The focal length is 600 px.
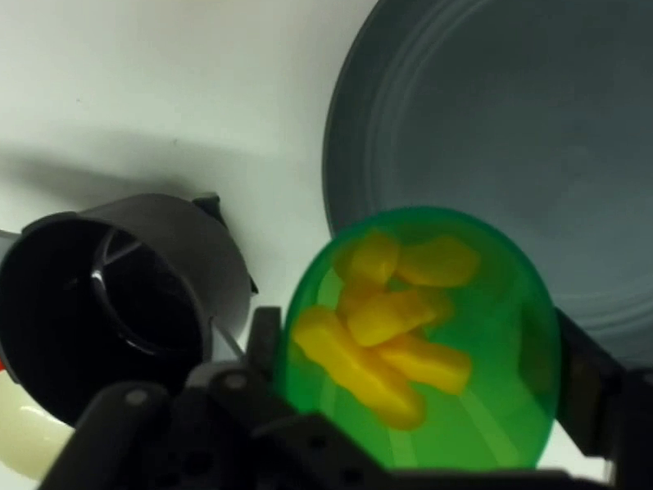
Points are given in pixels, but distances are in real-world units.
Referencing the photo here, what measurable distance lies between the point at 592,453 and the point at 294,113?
0.760 ft

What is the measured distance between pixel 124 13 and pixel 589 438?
0.964 feet

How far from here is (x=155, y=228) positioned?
27.7cm

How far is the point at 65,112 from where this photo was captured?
0.332 meters

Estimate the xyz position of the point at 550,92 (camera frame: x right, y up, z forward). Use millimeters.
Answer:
(108, 74, 301)

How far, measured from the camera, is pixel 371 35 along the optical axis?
0.970 feet

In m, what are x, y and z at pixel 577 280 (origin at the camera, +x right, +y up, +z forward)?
(0.131, -0.019, 0.323)

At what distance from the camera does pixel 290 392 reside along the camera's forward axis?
0.153m

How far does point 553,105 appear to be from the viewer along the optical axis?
11.92 inches

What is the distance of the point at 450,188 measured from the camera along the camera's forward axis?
0.318 m

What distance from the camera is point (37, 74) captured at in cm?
32.7

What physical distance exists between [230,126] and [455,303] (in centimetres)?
20.1

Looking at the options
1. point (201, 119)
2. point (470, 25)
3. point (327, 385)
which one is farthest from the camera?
point (201, 119)

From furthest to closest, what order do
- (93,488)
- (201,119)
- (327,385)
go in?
(201,119)
(327,385)
(93,488)

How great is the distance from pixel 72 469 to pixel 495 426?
10.7 cm

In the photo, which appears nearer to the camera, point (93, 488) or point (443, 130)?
point (93, 488)

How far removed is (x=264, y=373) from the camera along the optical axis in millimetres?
124

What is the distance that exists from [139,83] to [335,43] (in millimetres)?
108

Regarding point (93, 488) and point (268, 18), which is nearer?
point (93, 488)

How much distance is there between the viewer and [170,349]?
359 millimetres

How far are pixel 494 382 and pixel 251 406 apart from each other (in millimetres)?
76

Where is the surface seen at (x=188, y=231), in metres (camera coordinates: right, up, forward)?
(-0.069, 0.007, 0.296)

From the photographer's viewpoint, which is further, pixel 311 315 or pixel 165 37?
pixel 165 37
